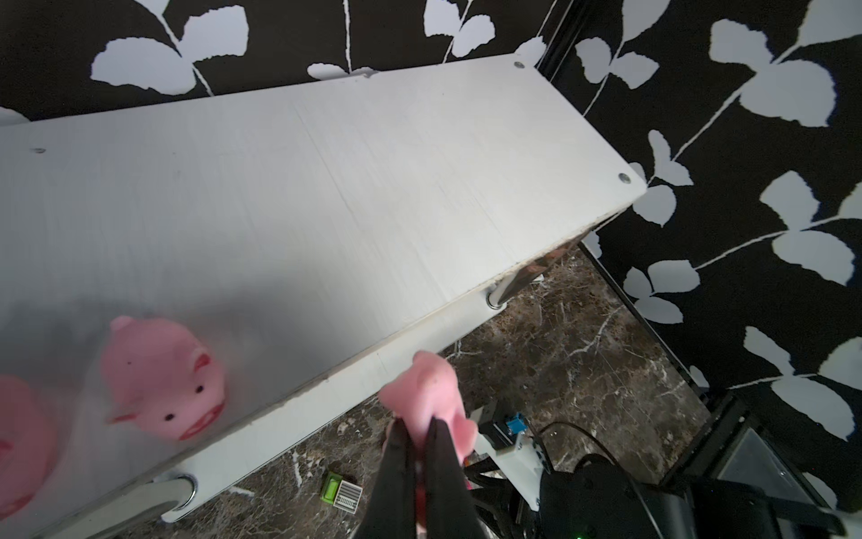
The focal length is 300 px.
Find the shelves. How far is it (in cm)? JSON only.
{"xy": [373, 176], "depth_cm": 21.1}
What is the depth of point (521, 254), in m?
0.21
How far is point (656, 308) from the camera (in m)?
0.68
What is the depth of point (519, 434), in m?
0.30
